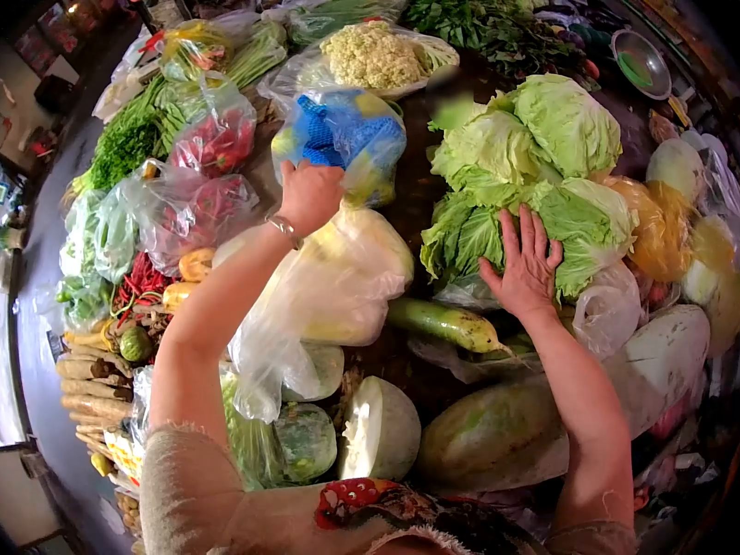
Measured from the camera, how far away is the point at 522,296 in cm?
36.9

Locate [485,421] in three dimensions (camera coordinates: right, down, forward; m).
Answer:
(0.163, 0.199, 0.336)

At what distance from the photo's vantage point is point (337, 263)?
1.367ft

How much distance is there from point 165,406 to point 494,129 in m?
0.550

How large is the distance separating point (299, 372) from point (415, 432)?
18.7 cm

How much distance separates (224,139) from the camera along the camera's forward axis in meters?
0.518

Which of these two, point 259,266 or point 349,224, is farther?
point 349,224

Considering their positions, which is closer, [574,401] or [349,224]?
[574,401]

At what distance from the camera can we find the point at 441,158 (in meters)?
0.479

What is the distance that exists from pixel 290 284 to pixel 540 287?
36.4 cm

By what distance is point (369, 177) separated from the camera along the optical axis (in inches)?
17.79

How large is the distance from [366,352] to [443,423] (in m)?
0.185

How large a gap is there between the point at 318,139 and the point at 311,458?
0.538 m

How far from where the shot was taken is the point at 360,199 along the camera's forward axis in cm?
45.8

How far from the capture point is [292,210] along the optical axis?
0.337 metres

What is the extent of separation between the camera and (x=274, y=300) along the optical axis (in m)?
0.384

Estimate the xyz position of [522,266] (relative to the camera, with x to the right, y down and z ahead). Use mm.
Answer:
(221, -16, 370)

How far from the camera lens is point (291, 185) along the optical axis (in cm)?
35.7

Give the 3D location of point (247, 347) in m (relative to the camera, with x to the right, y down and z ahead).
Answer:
(-0.162, 0.093, 0.344)

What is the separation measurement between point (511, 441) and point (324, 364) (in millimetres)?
301
